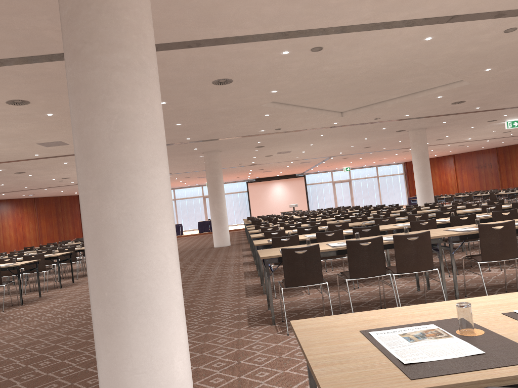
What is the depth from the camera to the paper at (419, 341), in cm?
171.0
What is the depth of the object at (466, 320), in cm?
176.2
